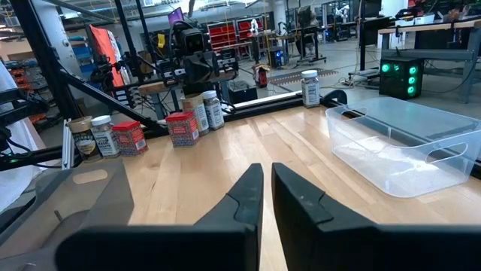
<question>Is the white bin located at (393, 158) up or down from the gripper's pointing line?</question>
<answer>It's down.</answer>
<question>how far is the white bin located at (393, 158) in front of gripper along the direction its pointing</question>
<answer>Roughly 18.6 centimetres ahead of the tips.</answer>
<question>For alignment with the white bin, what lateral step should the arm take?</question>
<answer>Estimate: 18.7 centimetres right.</answer>
